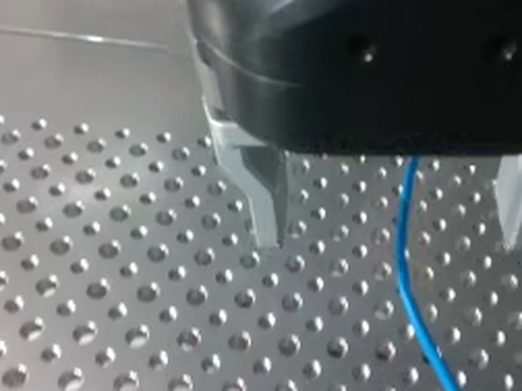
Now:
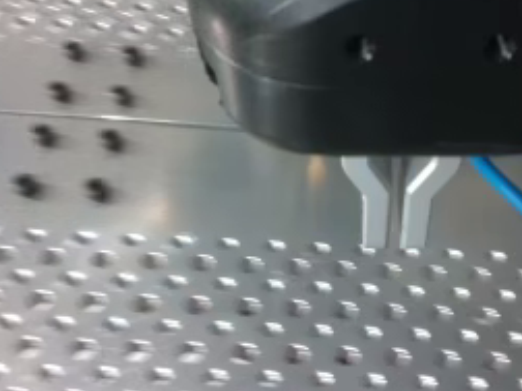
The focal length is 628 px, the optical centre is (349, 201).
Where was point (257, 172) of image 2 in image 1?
out of view
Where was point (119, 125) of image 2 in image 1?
out of view
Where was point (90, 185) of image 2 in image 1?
out of view
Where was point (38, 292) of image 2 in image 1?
out of view
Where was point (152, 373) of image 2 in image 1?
out of view
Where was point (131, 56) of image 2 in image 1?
out of view
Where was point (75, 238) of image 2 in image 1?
out of view
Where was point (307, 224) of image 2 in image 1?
out of view
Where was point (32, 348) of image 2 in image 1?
out of view
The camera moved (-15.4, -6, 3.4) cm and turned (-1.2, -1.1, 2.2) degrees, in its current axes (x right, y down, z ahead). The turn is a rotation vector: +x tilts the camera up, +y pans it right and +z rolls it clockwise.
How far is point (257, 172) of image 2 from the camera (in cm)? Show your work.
Same point in image 1: out of view, so can't triangulate
Estimated depth ≈ 29.9 cm
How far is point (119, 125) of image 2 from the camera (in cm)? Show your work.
Same point in image 1: out of view, so can't triangulate
Estimated depth ≈ 30.8 cm
